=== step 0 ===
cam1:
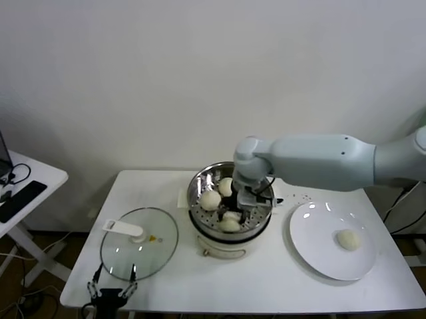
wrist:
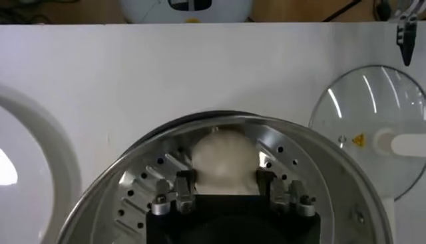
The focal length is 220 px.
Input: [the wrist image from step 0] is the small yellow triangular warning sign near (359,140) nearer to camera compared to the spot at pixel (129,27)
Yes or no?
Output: no
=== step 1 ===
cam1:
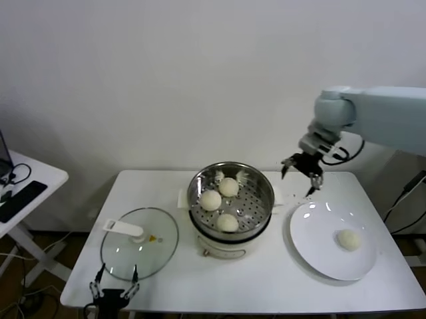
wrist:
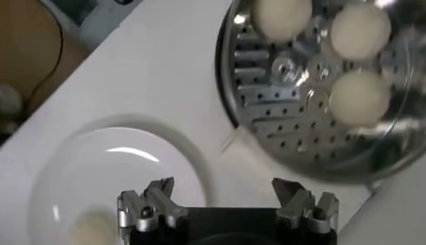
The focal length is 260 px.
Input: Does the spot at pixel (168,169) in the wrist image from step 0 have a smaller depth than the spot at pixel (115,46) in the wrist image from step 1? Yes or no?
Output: yes
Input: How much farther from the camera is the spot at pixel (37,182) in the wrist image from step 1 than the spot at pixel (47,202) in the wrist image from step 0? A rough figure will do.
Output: 12 centimetres
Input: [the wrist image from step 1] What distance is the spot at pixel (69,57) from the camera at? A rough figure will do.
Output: 109 centimetres
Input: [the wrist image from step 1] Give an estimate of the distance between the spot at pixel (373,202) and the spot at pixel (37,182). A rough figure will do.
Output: 65 centimetres
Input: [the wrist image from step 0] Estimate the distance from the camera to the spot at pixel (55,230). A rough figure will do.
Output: 35 centimetres
